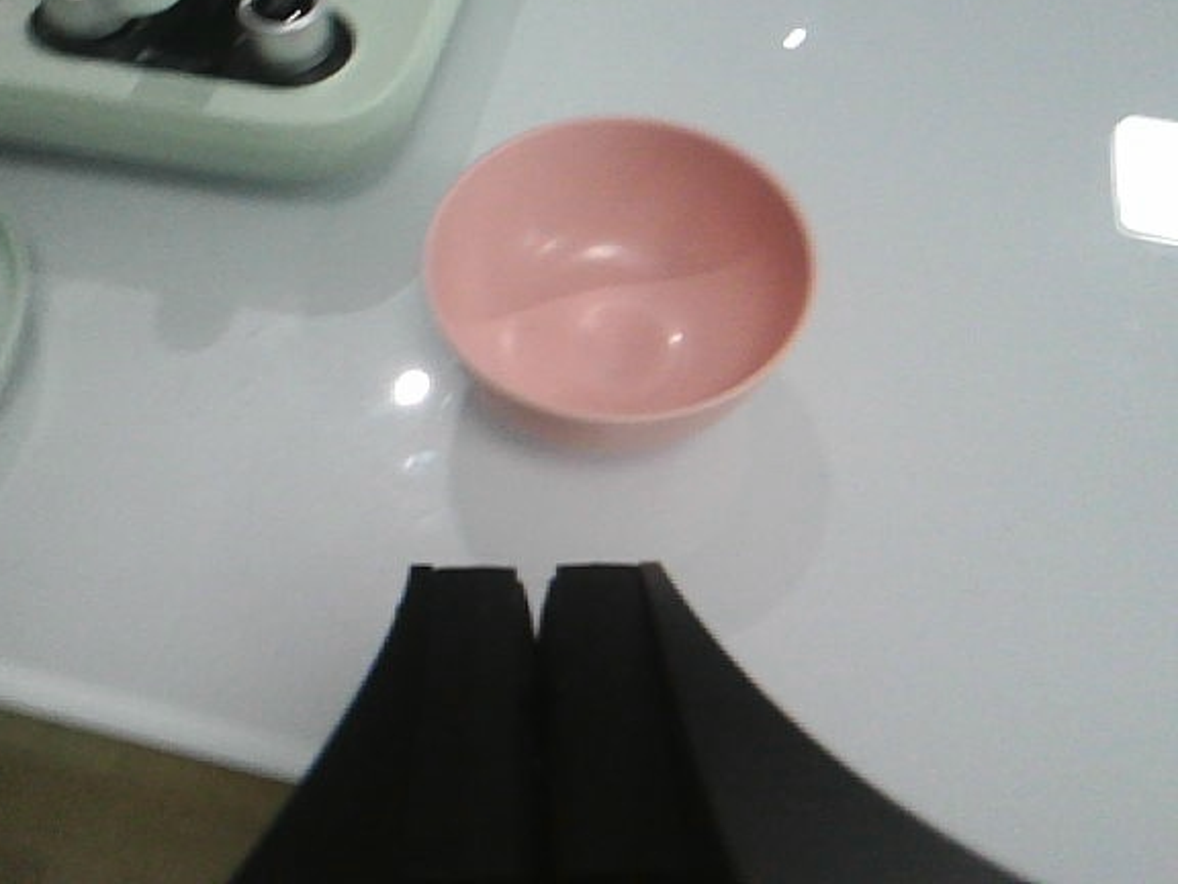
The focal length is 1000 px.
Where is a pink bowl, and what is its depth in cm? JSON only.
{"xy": [620, 264], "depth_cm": 39.7}
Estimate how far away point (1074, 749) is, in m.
0.309
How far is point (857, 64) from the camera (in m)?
0.490
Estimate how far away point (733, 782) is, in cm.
7.4
